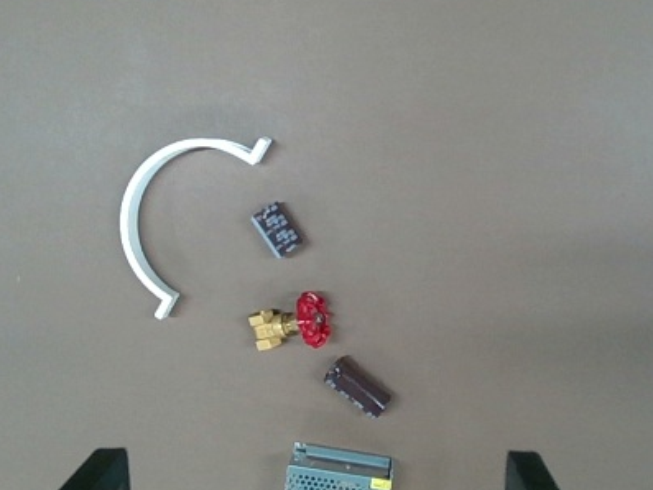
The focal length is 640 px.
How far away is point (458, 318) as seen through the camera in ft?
1.990

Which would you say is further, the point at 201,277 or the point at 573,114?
the point at 201,277

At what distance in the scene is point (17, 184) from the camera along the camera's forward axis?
0.637 metres

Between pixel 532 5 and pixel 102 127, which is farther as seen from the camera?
pixel 102 127

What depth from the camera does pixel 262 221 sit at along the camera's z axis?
1.944ft

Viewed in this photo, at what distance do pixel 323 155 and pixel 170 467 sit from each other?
351 millimetres

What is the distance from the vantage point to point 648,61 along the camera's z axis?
564 mm

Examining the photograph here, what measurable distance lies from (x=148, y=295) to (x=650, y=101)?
50.9 cm

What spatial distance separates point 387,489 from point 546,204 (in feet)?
1.000

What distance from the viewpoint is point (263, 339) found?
1.983ft

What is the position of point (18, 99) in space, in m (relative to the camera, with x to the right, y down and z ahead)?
(-0.297, -0.141, 0.628)

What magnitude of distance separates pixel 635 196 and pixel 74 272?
0.544 metres

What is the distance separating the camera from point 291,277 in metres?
0.619

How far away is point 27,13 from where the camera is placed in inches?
24.35

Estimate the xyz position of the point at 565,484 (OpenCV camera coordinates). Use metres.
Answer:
(0.234, 0.235, 0.612)

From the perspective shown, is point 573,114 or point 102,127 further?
point 102,127

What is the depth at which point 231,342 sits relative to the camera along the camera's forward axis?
632mm

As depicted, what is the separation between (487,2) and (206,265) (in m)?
0.361

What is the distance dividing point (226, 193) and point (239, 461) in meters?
0.269

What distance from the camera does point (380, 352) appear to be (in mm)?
618

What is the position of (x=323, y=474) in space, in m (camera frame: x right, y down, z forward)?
(-0.003, 0.215, 0.596)
